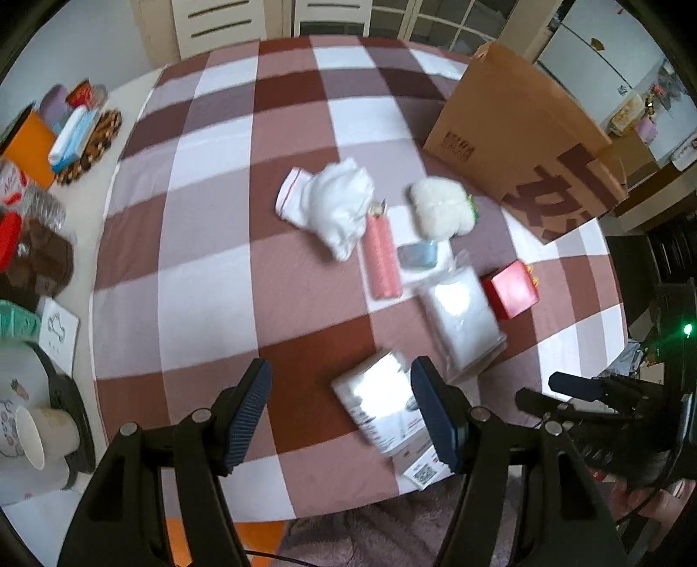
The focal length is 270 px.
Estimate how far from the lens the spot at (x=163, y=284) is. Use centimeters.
23.3 cm

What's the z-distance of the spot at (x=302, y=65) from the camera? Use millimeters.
337 mm

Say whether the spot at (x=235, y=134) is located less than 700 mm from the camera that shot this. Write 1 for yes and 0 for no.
1

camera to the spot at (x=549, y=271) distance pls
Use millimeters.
294 mm

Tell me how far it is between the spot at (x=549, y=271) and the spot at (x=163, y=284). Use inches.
18.9 in

